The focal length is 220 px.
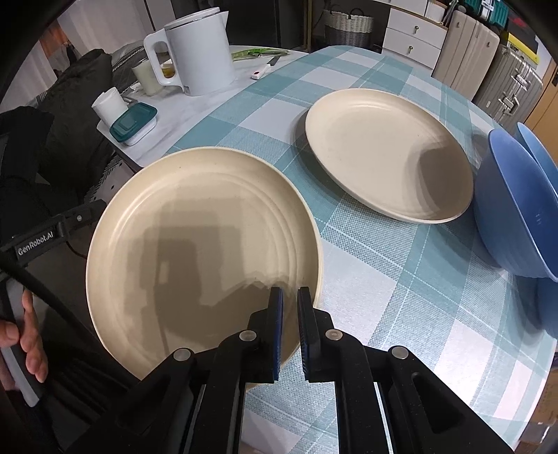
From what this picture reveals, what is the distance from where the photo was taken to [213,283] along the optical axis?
14.4cm

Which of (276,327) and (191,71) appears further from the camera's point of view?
(191,71)

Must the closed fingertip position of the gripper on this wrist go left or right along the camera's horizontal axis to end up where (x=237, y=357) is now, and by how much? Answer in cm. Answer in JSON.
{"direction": "left", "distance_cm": 1.9}

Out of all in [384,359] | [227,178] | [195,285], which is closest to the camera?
[384,359]

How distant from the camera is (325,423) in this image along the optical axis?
0.120 metres

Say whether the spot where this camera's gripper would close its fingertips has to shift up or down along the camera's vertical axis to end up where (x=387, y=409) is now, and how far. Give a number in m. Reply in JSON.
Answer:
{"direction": "down", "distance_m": 0.023}

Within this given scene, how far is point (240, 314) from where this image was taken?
0.441 ft

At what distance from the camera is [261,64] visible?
45.3cm

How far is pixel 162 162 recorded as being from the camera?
0.153m

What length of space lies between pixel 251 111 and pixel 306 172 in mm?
126

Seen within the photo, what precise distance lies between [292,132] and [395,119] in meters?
0.138

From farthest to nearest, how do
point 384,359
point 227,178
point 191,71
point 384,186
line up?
point 191,71 > point 384,186 > point 227,178 > point 384,359

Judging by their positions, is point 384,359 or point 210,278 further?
point 210,278

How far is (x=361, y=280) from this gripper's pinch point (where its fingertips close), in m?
0.065

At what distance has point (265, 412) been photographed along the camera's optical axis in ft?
0.411

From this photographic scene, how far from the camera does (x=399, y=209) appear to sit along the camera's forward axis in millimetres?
180

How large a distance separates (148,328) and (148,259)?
2.22 inches

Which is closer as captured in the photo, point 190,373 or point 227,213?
point 190,373

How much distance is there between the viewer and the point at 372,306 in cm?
15.3

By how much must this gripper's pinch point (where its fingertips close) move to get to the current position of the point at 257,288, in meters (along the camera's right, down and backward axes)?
(-0.022, -0.005, -0.011)

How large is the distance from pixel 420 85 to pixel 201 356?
0.511m

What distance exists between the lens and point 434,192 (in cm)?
18.4

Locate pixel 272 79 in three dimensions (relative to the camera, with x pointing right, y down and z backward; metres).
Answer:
(-0.026, -0.260, -0.270)

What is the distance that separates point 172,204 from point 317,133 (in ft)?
0.500

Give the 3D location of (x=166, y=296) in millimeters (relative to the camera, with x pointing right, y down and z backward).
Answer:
(-92, 42, -140)

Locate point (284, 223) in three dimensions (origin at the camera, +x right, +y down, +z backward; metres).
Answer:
(-0.003, -0.013, -0.153)

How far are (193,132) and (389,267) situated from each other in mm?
266
